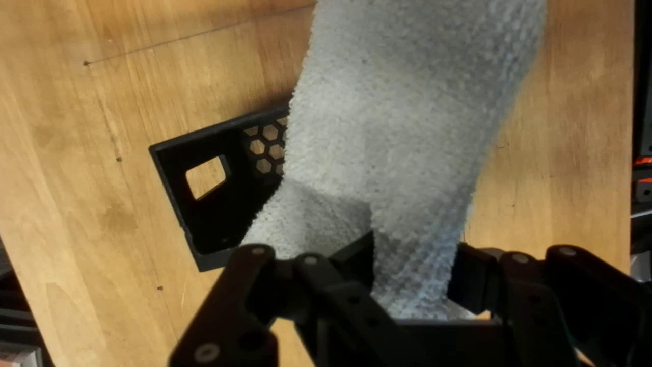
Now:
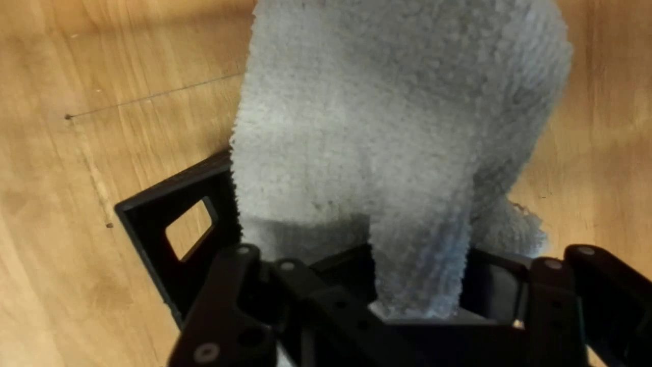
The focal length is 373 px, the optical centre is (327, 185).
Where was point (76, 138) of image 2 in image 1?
[92, 82]
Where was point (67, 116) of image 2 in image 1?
[85, 62]
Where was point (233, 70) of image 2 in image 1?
[221, 23]
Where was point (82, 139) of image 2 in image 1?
[97, 83]
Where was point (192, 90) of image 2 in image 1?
[187, 41]
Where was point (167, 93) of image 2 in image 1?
[166, 43]
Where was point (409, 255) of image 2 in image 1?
moved
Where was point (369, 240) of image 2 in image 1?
moved
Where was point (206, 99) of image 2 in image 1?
[198, 49]
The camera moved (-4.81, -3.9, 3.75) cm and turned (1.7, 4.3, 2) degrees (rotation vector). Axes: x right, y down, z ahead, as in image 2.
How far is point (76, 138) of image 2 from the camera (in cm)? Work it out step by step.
In image 1: (92, 82)
Lens distortion: small
Without the rotation = (92, 82) rotated by (-1.7, -4.3, -2) degrees = (49, 98)
Parallax in y = 98 − 138 = -40 px
Pixels from centre = 98 − 185 = -87 px
Depth = (focal length × move down − pixels from centre × move ahead) / parallax = (373 × (-3.9) − (-87) × 3.75) / (-40) = (-1454.7 − (-326.25)) / (-40) = -1128.45 / (-40) = 28.2 cm
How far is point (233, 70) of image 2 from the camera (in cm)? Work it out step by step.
In image 1: (221, 23)
Lens distortion: small
Without the rotation = (221, 23) rotated by (-1.7, -4.3, -2) degrees = (186, 36)
Parallax in x = 186 − 233 = -47 px
Pixels from centre = 186 − 327 = -141 px
Depth = (focal length × move right − pixels from centre × move ahead) / parallax = (373 × (-4.81) − (-141) × 3.75) / (-47) = (-1794.13 − (-528.75)) / (-47) = -1265.38 / (-47) = 26.9 cm
